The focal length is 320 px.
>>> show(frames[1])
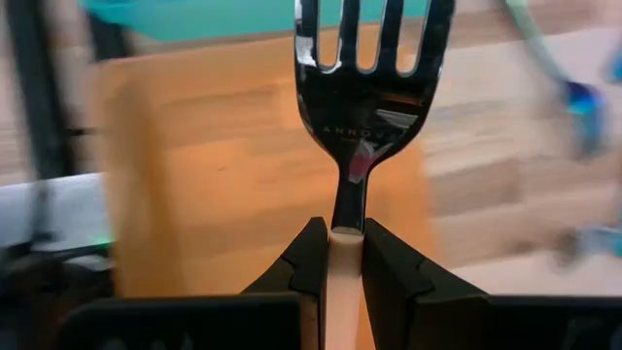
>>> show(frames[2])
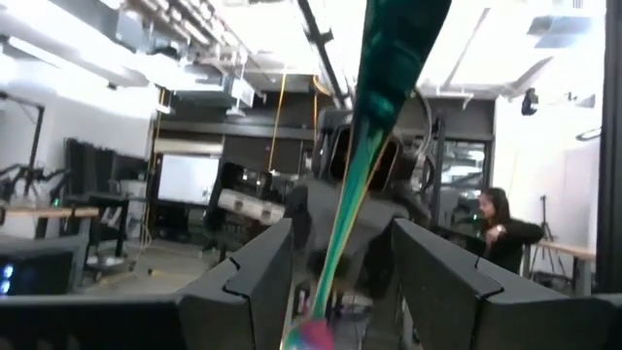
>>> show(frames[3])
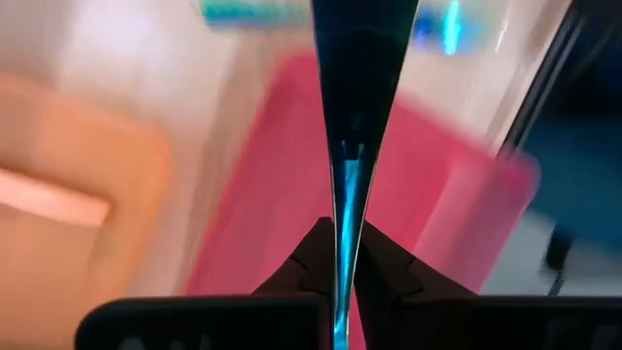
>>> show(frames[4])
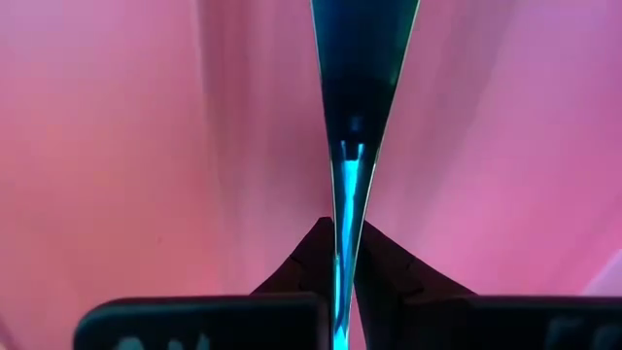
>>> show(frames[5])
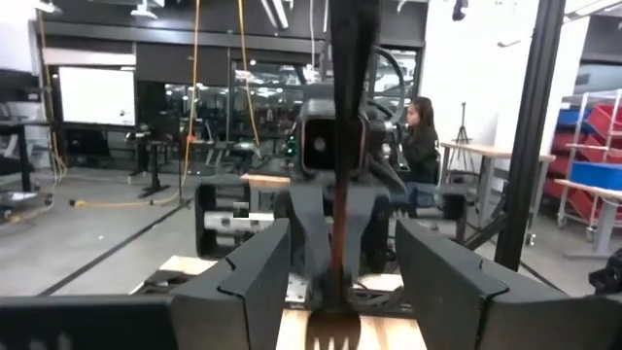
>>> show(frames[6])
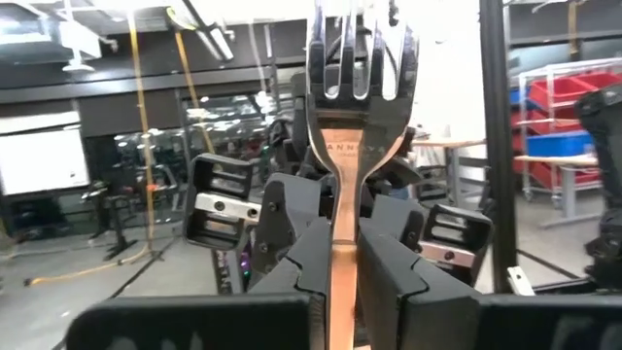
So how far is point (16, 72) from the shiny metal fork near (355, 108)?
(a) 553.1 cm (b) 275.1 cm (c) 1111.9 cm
(a)
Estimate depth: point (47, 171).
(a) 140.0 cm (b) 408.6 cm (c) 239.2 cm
(b)
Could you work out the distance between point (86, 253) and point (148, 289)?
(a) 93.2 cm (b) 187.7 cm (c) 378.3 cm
(b)
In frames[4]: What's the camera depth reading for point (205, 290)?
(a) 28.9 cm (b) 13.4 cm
(b)
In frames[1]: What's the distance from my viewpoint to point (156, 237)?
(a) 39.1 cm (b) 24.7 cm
(b)
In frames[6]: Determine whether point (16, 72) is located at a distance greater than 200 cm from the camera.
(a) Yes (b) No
(a)
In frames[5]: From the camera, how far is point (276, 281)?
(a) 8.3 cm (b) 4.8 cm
(a)
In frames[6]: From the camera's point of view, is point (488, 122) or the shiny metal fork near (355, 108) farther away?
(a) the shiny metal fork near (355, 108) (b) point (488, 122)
(b)
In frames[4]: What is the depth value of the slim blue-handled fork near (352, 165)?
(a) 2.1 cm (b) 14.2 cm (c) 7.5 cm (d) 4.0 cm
(c)
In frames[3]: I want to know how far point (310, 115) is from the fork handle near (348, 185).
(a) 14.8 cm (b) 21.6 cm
(a)
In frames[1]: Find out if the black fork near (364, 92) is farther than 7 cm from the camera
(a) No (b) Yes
(b)
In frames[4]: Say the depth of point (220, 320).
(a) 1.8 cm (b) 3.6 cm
(b)
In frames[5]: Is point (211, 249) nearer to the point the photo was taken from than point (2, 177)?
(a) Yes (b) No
(a)
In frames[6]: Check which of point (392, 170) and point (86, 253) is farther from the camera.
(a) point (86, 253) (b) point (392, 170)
(a)
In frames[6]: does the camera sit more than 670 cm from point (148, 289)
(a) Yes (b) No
(b)
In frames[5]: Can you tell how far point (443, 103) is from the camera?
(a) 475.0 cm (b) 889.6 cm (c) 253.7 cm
(a)
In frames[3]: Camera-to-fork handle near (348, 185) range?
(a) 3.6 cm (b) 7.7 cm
(b)
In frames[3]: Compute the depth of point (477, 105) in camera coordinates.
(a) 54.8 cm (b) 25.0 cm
(b)
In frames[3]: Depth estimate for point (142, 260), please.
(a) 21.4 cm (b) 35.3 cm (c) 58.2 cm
(a)
